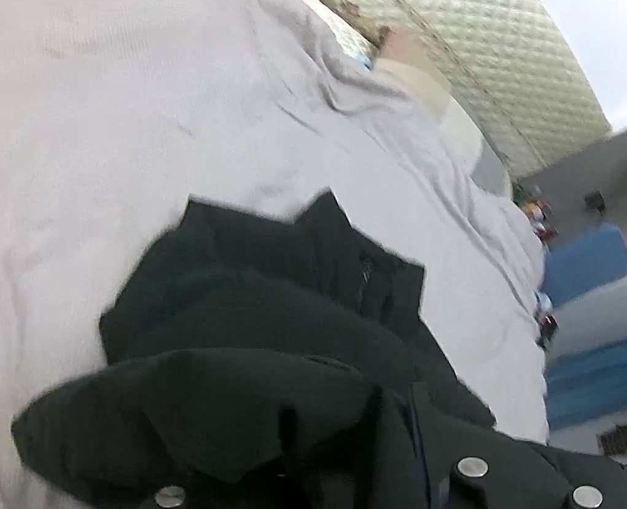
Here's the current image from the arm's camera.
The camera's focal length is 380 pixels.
Prompt: distance from pixel x=444, y=143 to pixel x=147, y=70, in inches? Reply in plain English.
Response: I get 25.1 inches.

Prompt: distance from pixel x=622, y=276 to the sheet located at x=75, y=138, in inches? Reply in plain English.
Response: I get 66.9 inches.

Prompt: distance from pixel x=574, y=301 to pixel x=467, y=158, in inches? Reply in plain English.
Response: I get 36.0 inches.

Prompt: distance from pixel x=543, y=388 to pixel x=540, y=138, in inches? Reply in plain English.
Response: I get 36.4 inches.

Prompt: Report the depth value at the sheet located at x=75, y=138. I need it in inches. Reply in plain English.
Response: I'd say 11.9 inches.

Prompt: Can you tell how far pixel x=540, y=138 is from the camera, in inches? Reply in plain English.
Response: About 46.8 inches from the camera.

Prompt: Which has the larger depth value, pixel x=147, y=70 or pixel x=574, y=301? Reply in plain English.
Response: Pixel x=574, y=301, it's more distant.

Prompt: Distance of pixel x=622, y=276 from the lens, in inches? Reply in plain English.
Response: Its depth is about 45.3 inches.

